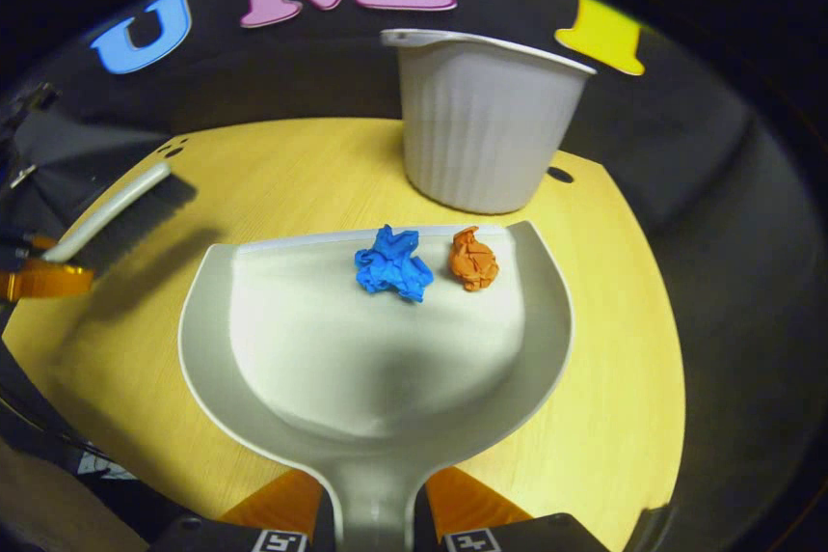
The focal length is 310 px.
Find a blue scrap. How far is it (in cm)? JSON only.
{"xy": [390, 268], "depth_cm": 18.3}
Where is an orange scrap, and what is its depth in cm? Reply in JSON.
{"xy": [471, 259], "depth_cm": 17.7}
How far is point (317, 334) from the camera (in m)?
0.185
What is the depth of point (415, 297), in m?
0.181
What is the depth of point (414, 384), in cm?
16.6
